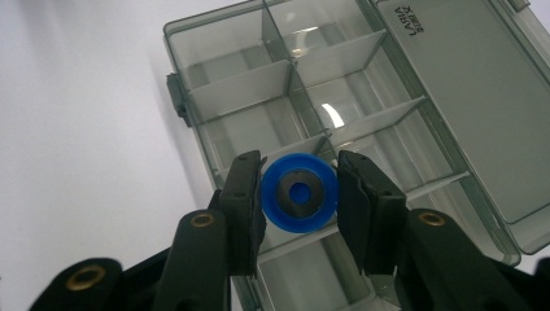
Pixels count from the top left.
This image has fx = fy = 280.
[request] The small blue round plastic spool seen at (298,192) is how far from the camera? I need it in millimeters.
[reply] 93
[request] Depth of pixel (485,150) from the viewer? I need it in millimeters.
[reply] 188
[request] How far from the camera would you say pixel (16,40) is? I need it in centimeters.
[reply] 20.6
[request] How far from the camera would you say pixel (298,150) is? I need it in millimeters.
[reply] 160
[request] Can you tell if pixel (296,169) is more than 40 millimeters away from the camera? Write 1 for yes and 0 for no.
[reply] 1
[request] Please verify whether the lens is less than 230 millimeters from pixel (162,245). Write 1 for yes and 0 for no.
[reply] 1
